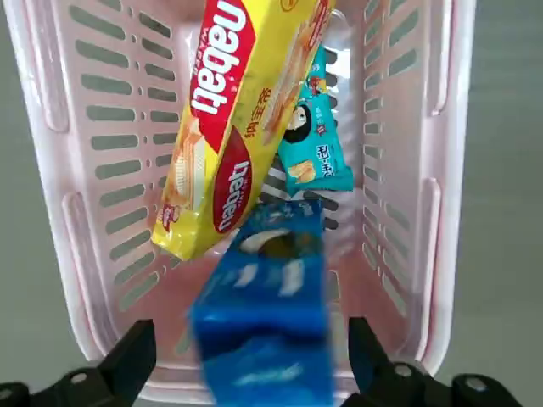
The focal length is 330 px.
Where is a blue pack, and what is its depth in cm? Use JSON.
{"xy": [259, 314], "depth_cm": 13.5}
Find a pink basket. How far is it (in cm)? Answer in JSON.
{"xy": [104, 64], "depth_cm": 19.2}
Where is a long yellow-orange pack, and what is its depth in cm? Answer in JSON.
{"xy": [257, 47], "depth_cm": 16.8}
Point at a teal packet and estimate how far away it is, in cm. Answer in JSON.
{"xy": [310, 148], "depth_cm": 25.6}
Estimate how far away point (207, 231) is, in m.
0.235
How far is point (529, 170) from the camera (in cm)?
27.9
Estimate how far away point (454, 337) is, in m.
0.322
